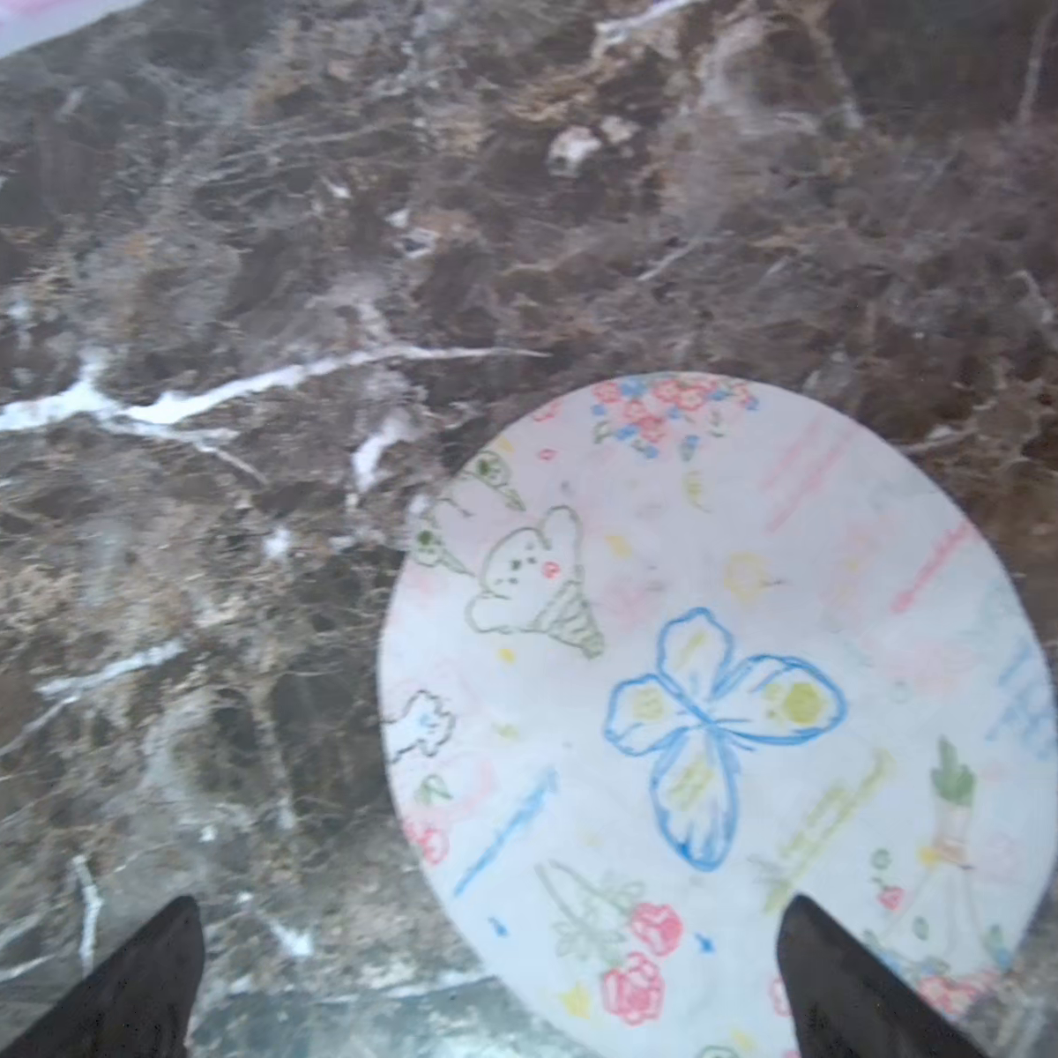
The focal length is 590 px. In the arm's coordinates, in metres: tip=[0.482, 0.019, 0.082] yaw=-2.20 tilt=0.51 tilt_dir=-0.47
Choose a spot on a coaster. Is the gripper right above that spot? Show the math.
Coaster: pixel (717, 699)
Where the gripper would land: (526, 737)
Offset right in the picture ≈ 0.053 m
Offset up in the picture ≈ 0.011 m
Picture right, in the arm's axes = (cos(yaw), sin(yaw)) = (cos(-2.20), sin(-2.20)) = (-0.589, -0.808)
Picture up, in the arm's axes = (-sin(yaw), cos(yaw)) = (0.808, -0.589)
Move = offset right × picture right + offset up × picture up = 0.053 × (-0.589, -0.808) + 0.011 × (0.808, -0.589) = (-0.022, -0.049) m
Goal = tip + move = (0.482, 0.019) + (-0.022, -0.049) = (0.460, -0.030) m
Length of the move = √((-0.022)² + (-0.049)²) = 0.054 m
Lined up (within 0.02 m)? 0.054 ≥ 0.02, so no
